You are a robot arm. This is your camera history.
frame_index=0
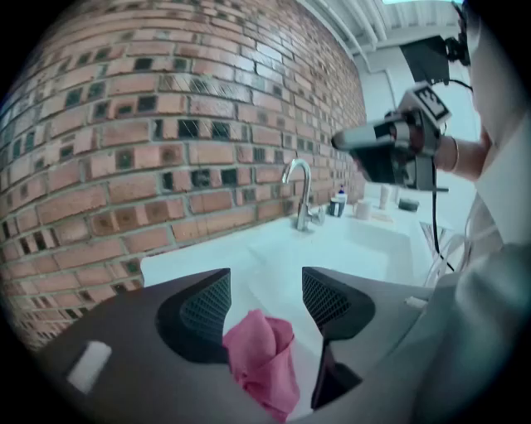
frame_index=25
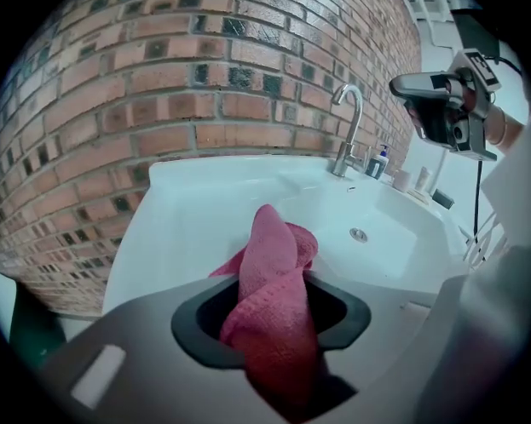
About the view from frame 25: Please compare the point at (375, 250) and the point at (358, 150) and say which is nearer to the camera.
The point at (375, 250)

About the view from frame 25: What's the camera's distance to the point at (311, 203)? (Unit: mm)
Approximately 314 mm

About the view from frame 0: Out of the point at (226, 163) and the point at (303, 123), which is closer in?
The point at (226, 163)

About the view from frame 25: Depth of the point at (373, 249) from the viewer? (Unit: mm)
Approximately 312 mm

